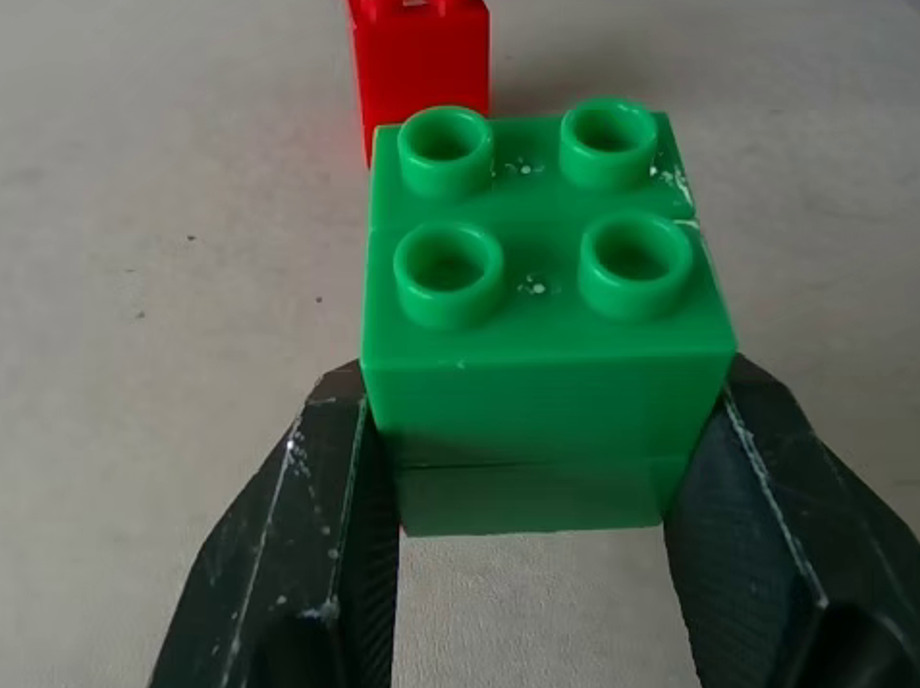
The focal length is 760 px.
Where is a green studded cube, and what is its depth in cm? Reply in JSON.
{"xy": [544, 317], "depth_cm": 7.2}
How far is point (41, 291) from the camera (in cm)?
16.3
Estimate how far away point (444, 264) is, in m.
0.076
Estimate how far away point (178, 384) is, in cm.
14.2
